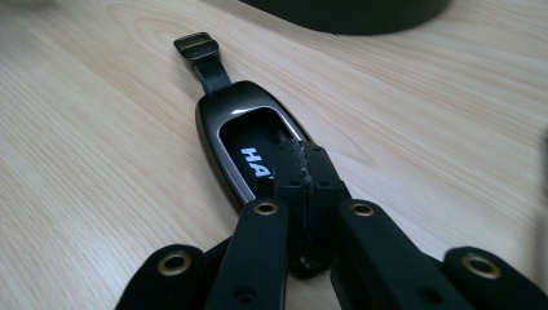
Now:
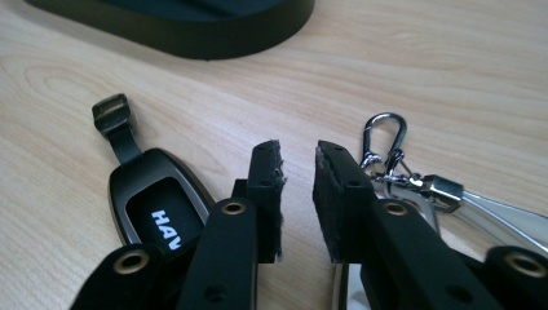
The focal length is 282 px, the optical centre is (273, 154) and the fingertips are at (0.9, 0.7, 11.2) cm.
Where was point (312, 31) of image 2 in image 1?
[459, 18]
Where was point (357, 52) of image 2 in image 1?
[519, 47]
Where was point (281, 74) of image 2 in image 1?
[426, 60]
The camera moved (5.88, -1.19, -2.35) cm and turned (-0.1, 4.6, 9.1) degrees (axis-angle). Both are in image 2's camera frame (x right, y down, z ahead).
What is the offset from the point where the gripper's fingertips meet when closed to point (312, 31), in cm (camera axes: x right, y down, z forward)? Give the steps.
Match in image 1: (459, 18)
Lens distortion: small
Without the rotation = (459, 18) rotated by (0.1, -4.6, -9.1) degrees = (406, -1)
Shift in x = 406 - 312 = 94 px
Pixels from centre = 406 - 273 = 133 px
Depth = (focal length * move right - pixels from centre * move ahead) / shift = (282 * 5.88 - 133 * (-2.35)) / 94 = (1658.16 - (-312.55)) / 94 = 1970.71 / 94 = 21.0 cm
Right of the camera = (x - centre x) * depth / focal length = (312 - 273) * 21.0 / 282 = 2.9 cm
Down from the camera = (y - centre y) * depth / focal length = (31 - 154) * 21.0 / 282 = -9.2 cm
Offset = (right, down, depth) - fingertips = (2.9, -9.2, 21.0) - (0.9, 0.7, 11.2) = (2.0, -9.9, 9.8) cm
Between the fingers? no
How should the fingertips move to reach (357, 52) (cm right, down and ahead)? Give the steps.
Match in image 1: (519, 47)
Lens distortion: small
Without the rotation = (519, 47) rotated by (0.1, -4.6, -9.1) degrees = (464, 19)
Shift in x = 464 - 357 = 107 px
Pixels from centre = 464 - 273 = 191 px
Depth = (focal length * move right - pixels from centre * move ahead) / shift = (282 * 5.88 - 191 * (-2.35)) / 107 = (1658.16 - (-448.85)) / 107 = 2107.01 / 107 = 19.7 cm
Right of the camera = (x - centre x) * depth / focal length = (357 - 273) * 19.7 / 282 = 5.9 cm
Down from the camera = (y - centre y) * depth / focal length = (52 - 154) * 19.7 / 282 = -7.1 cm
Offset = (right, down, depth) - fingertips = (5.9, -7.1, 19.7) - (0.9, 0.7, 11.2) = (5.0, -7.8, 8.5) cm
Between the fingers? no
